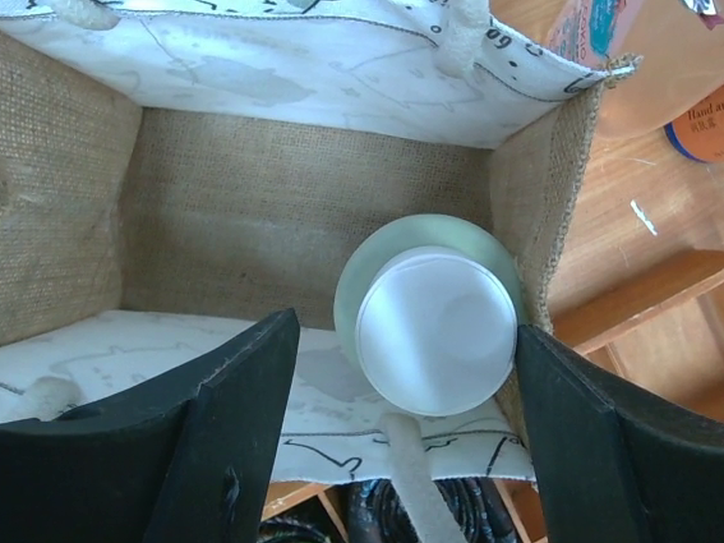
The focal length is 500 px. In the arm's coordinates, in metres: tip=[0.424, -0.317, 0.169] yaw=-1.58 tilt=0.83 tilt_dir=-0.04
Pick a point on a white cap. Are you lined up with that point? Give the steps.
White cap: pixel (434, 334)
Going straight down, the gripper lands at: (405, 327)
Offset right in the image ≈ 0.007 m
Offset up in the image ≈ 0.001 m
Image right, in the arm's axes = (cos(yaw), sin(yaw)) = (cos(-1.58), sin(-1.58)) = (-0.009, -1.000)
Image up, in the arm's axes = (-sin(yaw), cos(yaw)) = (1.000, -0.009)
Move = offset right · image right + offset up · image up = 0.007 · (-0.009, -1.000) + 0.001 · (1.000, -0.009) = (0.001, -0.007) m
New position = tip + move = (0.424, -0.317) + (0.001, -0.007) = (0.425, -0.324) m
Distance to move = √(0.001² + (-0.007)²) = 0.007 m
Lined up (within 0.02 m)? 0.007 < 0.02, so yes
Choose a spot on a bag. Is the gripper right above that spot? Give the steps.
Bag: pixel (208, 127)
Going straight down, the gripper lands at: (405, 327)
Offset right in the image ≈ -0.110 m
Offset up in the image ≈ 0.088 m
Image right, in the arm's axes = (cos(yaw), sin(yaw)) = (cos(-1.58), sin(-1.58)) = (-0.009, -1.000)
Image up, in the arm's axes = (-sin(yaw), cos(yaw)) = (1.000, -0.009)
Move = offset right · image right + offset up · image up = -0.110 · (-0.009, -1.000) + 0.088 · (1.000, -0.009) = (0.089, 0.109) m
New position = tip + move = (0.424, -0.317) + (0.089, 0.109) = (0.513, -0.208) m
Distance to move = √(0.089² + 0.109²) = 0.141 m
Lined up (within 0.02 m)? 0.141 ≥ 0.02, so no
